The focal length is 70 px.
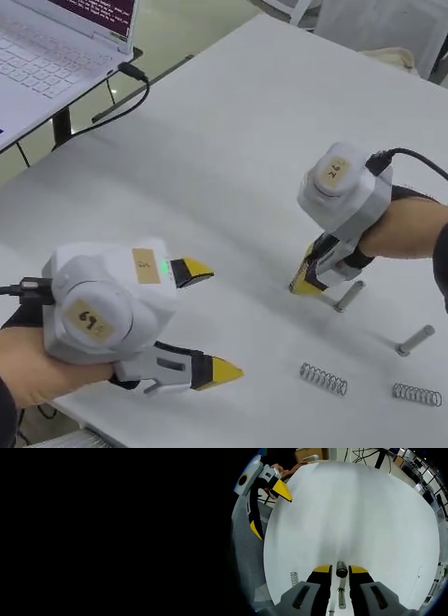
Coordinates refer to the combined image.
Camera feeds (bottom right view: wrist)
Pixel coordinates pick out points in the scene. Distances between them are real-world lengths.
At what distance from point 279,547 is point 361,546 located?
0.668 feet

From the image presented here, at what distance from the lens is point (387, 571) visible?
13.6cm

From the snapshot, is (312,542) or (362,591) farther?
(312,542)

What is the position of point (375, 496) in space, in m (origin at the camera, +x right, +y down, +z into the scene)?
(0.105, -0.106, 0.177)

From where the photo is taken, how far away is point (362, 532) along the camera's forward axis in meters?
0.16

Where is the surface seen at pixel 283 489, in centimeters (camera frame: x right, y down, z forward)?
(-8.8, -7.0, 7.7)

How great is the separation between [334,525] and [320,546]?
5.4cm

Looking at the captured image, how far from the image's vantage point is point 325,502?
0.17m

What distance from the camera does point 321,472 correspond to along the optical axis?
0.20 metres

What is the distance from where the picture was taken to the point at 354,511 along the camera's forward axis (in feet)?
0.54

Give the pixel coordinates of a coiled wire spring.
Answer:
(342, 569)

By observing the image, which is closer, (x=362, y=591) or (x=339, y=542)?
(x=362, y=591)

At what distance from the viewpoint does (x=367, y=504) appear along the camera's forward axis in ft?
0.56

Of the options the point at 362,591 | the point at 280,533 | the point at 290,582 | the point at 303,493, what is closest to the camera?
the point at 362,591

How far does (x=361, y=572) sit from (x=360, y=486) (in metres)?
0.22

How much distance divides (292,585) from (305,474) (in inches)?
14.73

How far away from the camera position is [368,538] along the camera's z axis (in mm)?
153

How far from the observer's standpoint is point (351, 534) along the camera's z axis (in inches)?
6.07
